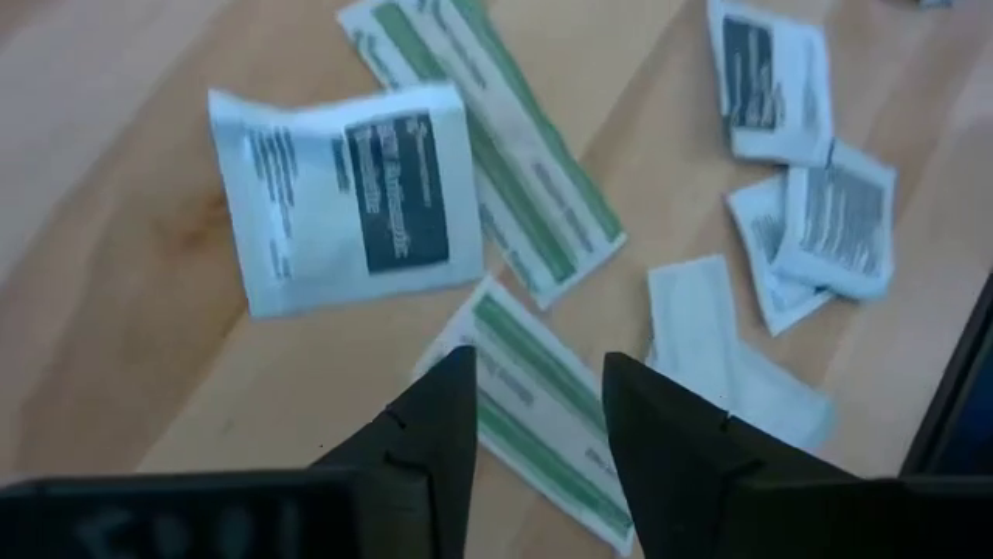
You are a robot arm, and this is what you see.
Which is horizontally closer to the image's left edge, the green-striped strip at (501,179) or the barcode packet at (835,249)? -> The green-striped strip.
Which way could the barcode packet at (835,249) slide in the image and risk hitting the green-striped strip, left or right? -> Left.
